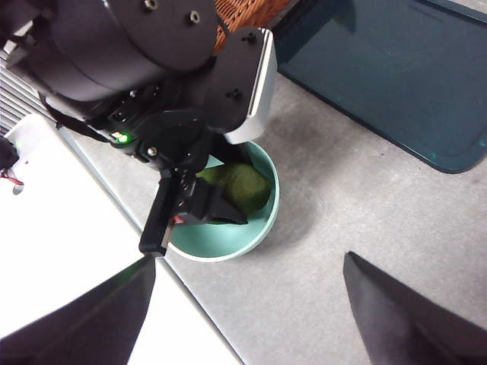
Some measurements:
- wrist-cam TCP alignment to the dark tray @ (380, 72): right by 0.136 m, up by 0.048 m
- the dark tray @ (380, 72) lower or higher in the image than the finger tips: higher
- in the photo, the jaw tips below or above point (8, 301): above
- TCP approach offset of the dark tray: 0.271 m
